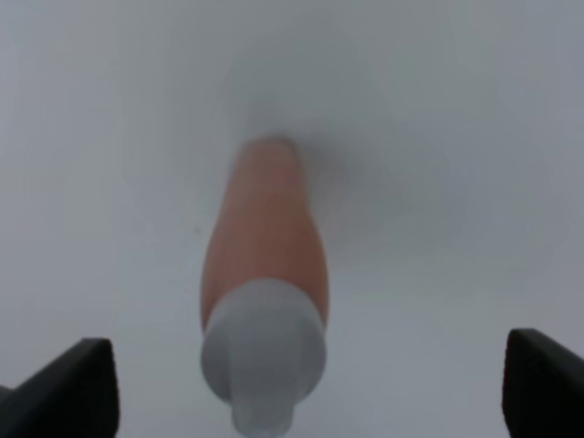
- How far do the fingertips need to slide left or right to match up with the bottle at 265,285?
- Left by 1.1 cm.
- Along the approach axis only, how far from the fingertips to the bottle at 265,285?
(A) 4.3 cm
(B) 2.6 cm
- B
